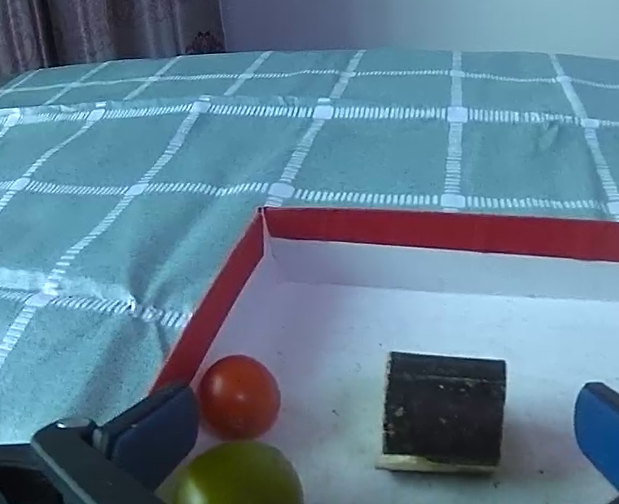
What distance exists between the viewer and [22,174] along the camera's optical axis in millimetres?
377

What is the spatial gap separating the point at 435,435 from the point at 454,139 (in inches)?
9.78

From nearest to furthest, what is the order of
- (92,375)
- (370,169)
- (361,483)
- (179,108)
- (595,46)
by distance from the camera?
(361,483) < (92,375) < (370,169) < (179,108) < (595,46)

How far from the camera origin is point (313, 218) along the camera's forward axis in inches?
9.58

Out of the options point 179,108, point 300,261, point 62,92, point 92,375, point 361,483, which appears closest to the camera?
point 361,483

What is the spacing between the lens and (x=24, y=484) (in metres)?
0.09

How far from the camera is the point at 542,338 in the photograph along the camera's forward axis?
211 mm

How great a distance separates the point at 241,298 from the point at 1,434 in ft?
0.35

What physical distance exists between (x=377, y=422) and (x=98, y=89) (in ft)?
1.45

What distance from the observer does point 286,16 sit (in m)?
1.18

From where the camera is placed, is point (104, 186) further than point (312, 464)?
Yes

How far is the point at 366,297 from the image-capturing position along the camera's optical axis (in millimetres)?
243

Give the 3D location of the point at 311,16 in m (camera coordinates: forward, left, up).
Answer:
(1.148, 0.004, 0.466)

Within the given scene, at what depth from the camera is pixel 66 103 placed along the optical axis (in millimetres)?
502

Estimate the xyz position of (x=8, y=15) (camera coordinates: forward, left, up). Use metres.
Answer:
(0.765, 0.452, 0.339)

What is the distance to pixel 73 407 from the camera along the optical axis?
0.677 ft

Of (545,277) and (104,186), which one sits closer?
(545,277)

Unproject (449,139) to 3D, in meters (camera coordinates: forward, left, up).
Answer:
(0.365, -0.086, 0.070)

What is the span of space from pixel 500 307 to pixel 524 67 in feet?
1.08

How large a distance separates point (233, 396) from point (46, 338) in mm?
107

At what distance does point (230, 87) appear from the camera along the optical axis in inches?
18.67

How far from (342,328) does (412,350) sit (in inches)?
1.15

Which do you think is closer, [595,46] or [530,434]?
[530,434]
